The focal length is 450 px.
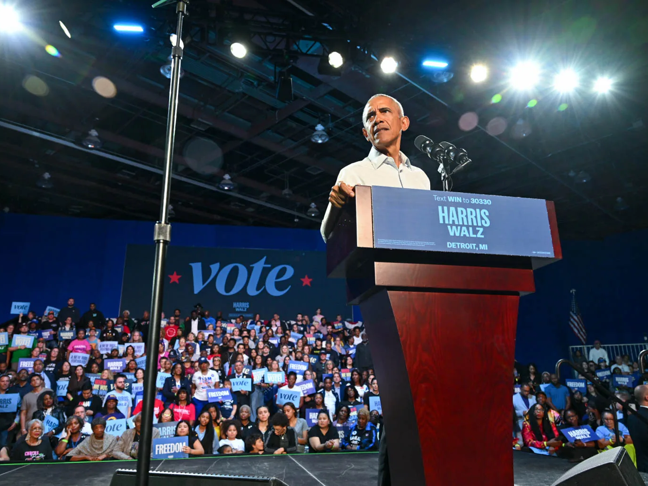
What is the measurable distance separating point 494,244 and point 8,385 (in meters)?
7.43

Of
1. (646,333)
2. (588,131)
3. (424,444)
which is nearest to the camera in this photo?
(424,444)

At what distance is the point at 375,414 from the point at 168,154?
21.1 feet

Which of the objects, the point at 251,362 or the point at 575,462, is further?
the point at 251,362

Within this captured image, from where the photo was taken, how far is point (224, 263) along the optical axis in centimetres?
1363

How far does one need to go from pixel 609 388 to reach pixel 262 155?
9653mm

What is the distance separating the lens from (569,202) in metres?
13.5

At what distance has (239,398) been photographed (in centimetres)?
716

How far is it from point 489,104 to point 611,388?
7148 millimetres

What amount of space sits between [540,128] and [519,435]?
235 inches

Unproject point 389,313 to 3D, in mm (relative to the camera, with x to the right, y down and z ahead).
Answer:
(190, 202, 1309)

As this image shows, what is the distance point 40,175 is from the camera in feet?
38.6

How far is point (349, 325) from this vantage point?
12371 mm

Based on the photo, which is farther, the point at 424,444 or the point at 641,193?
the point at 641,193

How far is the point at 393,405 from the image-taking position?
4.44 feet

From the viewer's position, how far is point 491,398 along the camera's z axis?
1.31 m

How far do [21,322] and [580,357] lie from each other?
14233 mm

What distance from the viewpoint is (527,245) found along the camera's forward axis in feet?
4.41

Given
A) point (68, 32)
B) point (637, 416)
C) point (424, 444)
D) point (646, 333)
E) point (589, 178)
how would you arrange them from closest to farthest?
point (424, 444) < point (637, 416) < point (68, 32) < point (589, 178) < point (646, 333)

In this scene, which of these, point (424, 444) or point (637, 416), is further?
point (637, 416)

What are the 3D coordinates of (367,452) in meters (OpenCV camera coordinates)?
(0.48, 2.33, 5.03)

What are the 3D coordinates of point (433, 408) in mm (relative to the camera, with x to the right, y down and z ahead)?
(302, 456, 1252)

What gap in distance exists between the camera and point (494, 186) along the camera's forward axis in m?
12.7
